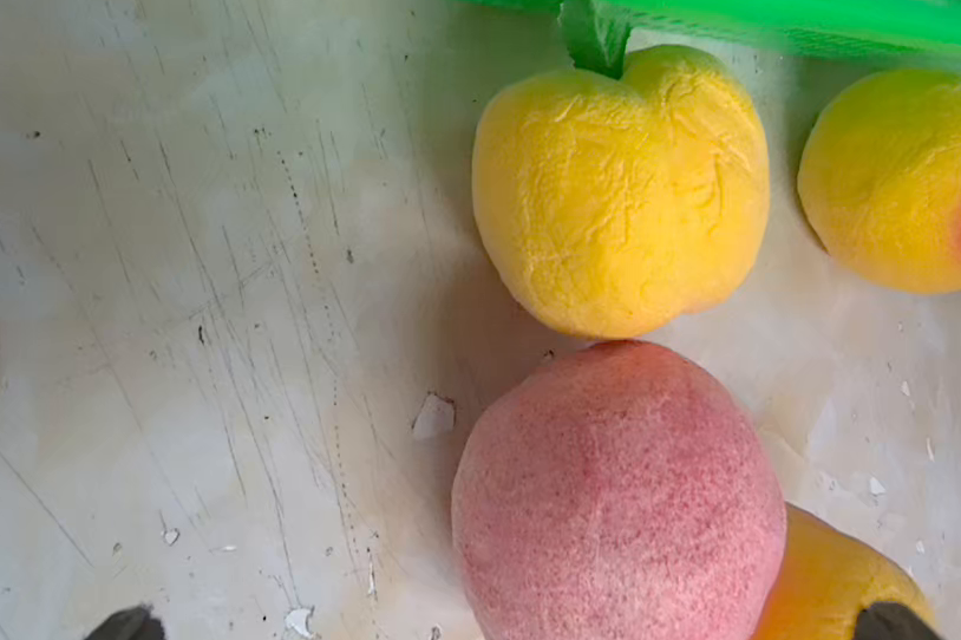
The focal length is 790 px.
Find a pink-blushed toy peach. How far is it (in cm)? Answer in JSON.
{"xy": [621, 522], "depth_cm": 16.2}
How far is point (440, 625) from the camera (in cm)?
20.7
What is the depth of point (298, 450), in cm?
19.4
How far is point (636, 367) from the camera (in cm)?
18.6
